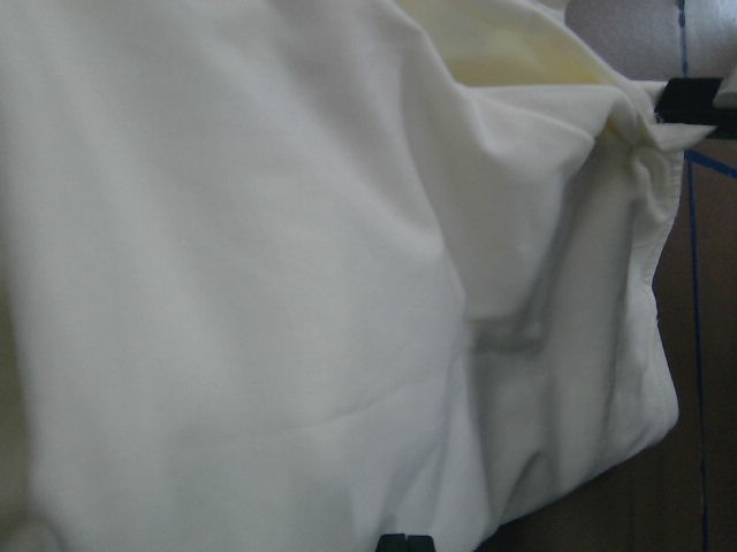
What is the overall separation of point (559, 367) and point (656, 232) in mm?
79

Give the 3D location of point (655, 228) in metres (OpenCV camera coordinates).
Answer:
(0.136, -0.024, 0.253)

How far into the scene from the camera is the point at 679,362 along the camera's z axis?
16.37 inches

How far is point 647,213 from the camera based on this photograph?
0.816 feet

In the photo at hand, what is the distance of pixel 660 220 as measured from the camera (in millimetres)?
251

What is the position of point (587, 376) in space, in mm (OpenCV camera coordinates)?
(103, 46, 252)

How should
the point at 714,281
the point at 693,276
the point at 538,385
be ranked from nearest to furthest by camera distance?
the point at 538,385 → the point at 693,276 → the point at 714,281

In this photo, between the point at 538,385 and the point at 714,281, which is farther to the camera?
the point at 714,281

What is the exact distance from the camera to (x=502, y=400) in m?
0.245

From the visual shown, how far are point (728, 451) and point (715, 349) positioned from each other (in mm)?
91

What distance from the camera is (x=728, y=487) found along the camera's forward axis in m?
0.462

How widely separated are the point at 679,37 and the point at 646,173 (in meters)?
0.302

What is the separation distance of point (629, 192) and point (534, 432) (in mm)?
119

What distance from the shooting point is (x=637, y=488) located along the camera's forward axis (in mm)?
357

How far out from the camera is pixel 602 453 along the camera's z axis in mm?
268

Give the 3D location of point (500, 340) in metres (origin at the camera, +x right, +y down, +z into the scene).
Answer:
(0.059, 0.028, 0.239)

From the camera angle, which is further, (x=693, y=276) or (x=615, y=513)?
(x=693, y=276)

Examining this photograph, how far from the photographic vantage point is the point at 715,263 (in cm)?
48.7

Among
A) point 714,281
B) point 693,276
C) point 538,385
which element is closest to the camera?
point 538,385

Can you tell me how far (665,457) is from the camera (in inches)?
15.30

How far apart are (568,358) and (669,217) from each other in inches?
3.20

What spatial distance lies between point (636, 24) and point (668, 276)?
0.626 feet
